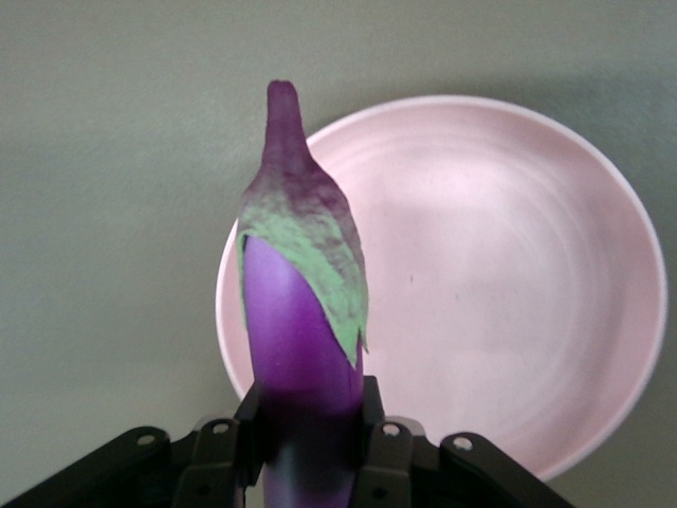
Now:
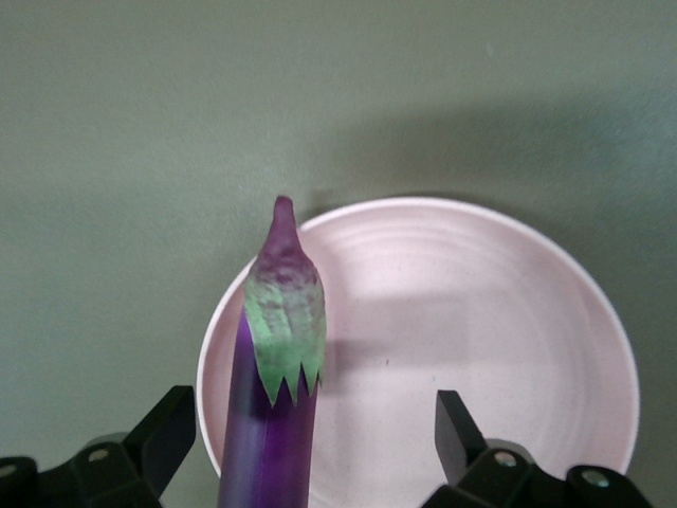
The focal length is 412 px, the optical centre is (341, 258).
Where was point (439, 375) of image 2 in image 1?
[462, 293]
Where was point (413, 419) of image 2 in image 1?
[432, 338]
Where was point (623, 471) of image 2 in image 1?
[638, 389]
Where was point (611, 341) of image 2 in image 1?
[644, 260]
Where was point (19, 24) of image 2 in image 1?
out of view
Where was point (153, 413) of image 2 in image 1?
on the gripper
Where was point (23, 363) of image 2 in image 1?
[28, 270]
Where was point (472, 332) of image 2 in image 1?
[500, 251]
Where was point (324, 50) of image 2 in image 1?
out of view
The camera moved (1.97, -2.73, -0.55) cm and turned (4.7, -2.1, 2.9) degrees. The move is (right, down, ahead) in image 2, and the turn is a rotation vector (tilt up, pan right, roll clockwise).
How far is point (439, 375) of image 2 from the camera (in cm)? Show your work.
Match in image 1: (462, 293)
Lens distortion: small
Corrected for the turn = (462, 293) rotated by (-4.7, 2.1, -2.9) degrees = (482, 321)
Shift in y = 321 - 375 = -54 px
Pixels from centre = 321 - 258 = 63 px
Depth = (focal length * move down - pixels from centre * move ahead) / shift = (412 * (-2.73) - 63 * (-0.55)) / (-54) = (-1124.76 - (-34.65)) / (-54) = -1090.11 / (-54) = 20.2 cm
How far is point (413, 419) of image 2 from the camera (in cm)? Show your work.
Match in image 1: (432, 338)
Lens distortion: small
Corrected for the turn = (432, 338) rotated by (-4.7, 2.1, -2.9) degrees = (455, 369)
Shift in y = 369 - 419 = -50 px
Pixels from centre = 369 - 258 = 111 px
Depth = (focal length * move down - pixels from centre * move ahead) / shift = (412 * (-2.73) - 111 * (-0.55)) / (-50) = (-1124.76 - (-61.05)) / (-50) = -1063.71 / (-50) = 21.3 cm
